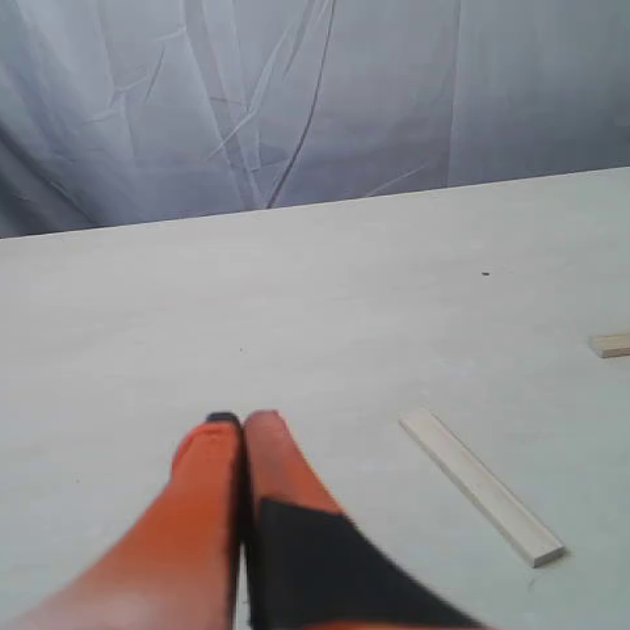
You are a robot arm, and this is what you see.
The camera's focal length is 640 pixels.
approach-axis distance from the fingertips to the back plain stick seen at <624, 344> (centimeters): 29
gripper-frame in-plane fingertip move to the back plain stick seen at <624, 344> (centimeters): 25 right, then 12 down
